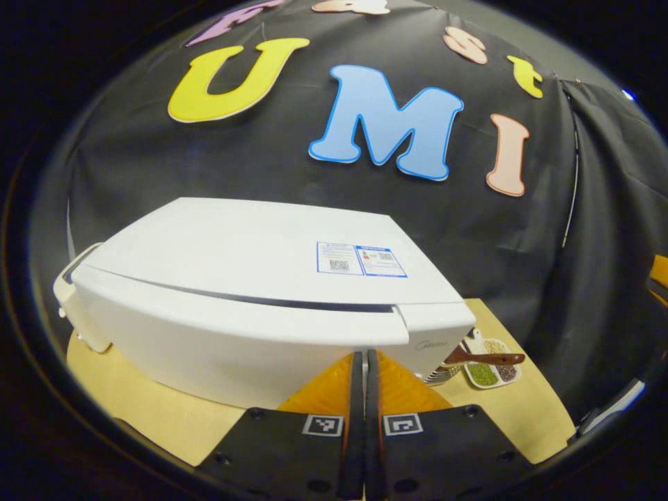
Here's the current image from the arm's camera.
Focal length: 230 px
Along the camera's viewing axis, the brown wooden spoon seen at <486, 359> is 24.0 cm out.
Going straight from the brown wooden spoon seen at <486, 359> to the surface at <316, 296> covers 29.1 cm.
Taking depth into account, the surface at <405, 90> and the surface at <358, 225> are 43.6 cm apart.
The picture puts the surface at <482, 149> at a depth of 46.7 cm.
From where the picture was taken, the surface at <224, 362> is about 15.2 cm away.
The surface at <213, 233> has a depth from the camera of 24.3 cm.
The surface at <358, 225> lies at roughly 33.1 cm from the camera.
